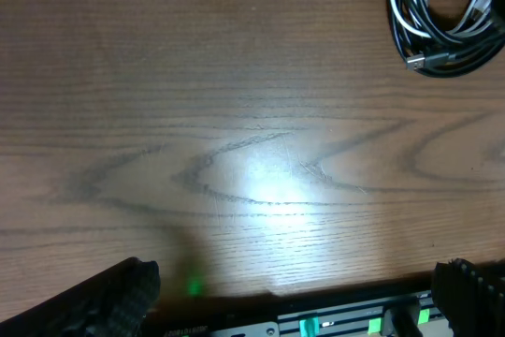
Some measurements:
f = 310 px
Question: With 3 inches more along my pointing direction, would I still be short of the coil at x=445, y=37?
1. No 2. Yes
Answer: 2. Yes

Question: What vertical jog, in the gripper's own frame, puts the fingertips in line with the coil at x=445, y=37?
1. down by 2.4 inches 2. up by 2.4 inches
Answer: 2. up by 2.4 inches

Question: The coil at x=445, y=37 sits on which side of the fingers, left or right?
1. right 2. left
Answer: 1. right

